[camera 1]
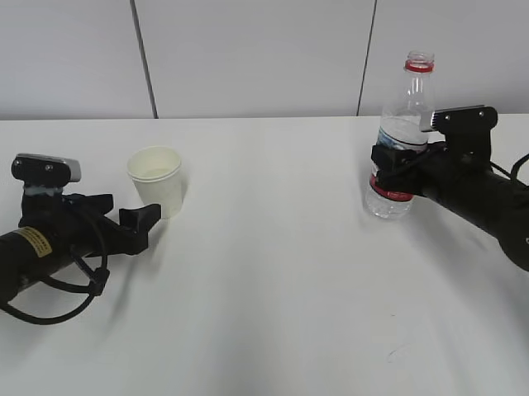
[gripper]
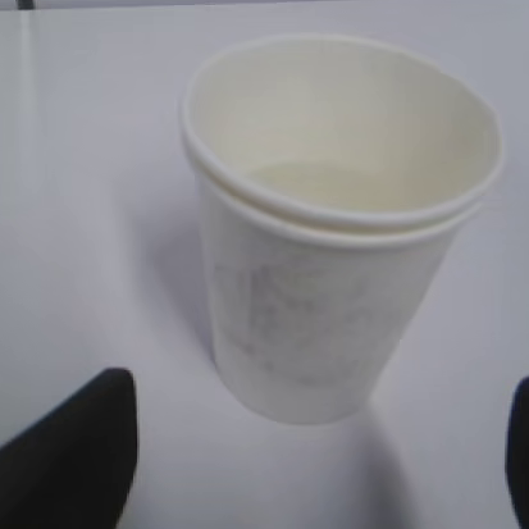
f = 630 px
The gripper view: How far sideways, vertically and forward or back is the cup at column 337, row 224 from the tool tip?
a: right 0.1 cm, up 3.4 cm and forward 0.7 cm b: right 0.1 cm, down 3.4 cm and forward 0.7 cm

a

